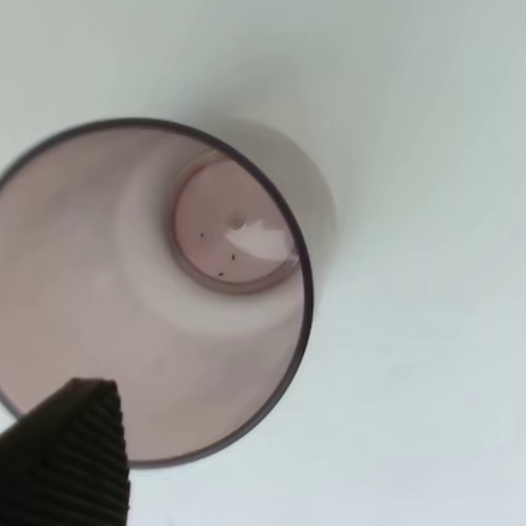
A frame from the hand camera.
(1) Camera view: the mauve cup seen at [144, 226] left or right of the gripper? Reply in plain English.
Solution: With respect to the fingers, the mauve cup seen at [144, 226] is located on the left.
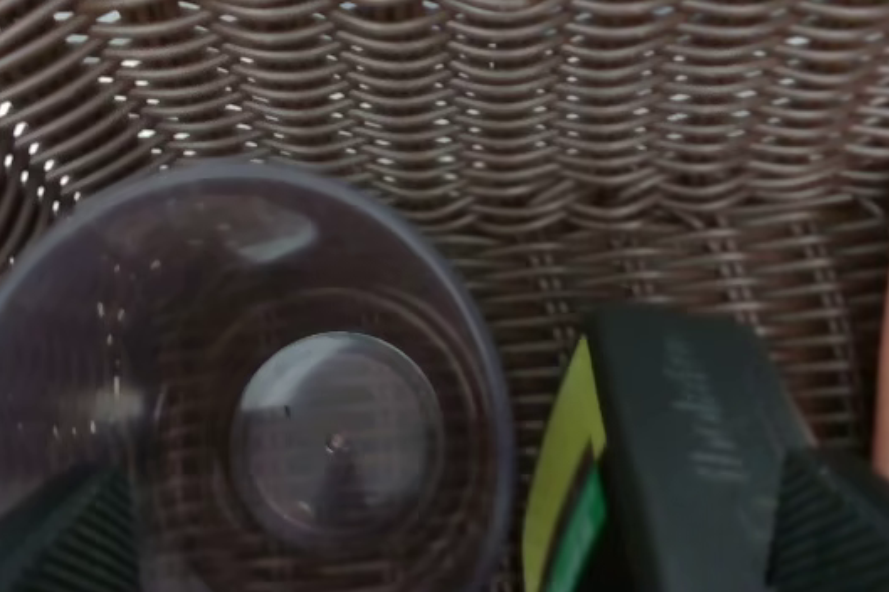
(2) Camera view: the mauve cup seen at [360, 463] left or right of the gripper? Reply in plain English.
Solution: With respect to the fingers, the mauve cup seen at [360, 463] is located on the left.
